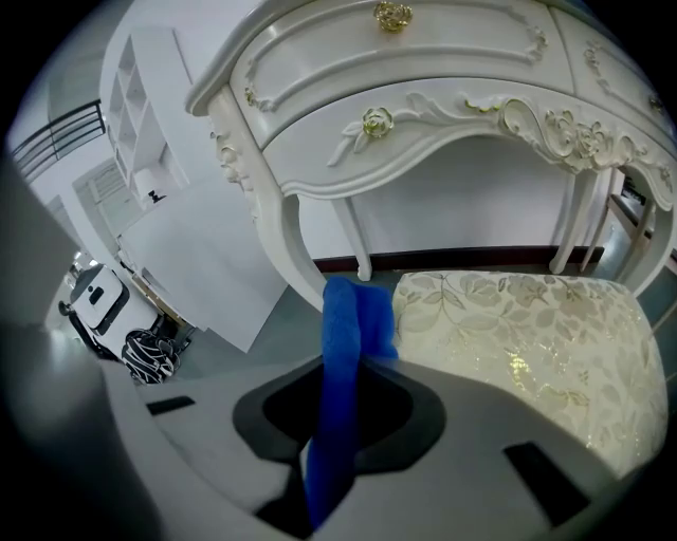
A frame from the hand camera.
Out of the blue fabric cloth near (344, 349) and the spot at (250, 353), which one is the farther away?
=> The spot at (250, 353).
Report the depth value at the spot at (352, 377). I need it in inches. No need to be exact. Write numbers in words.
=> Four inches.
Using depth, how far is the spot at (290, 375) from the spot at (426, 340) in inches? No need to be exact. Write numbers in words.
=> Four inches.
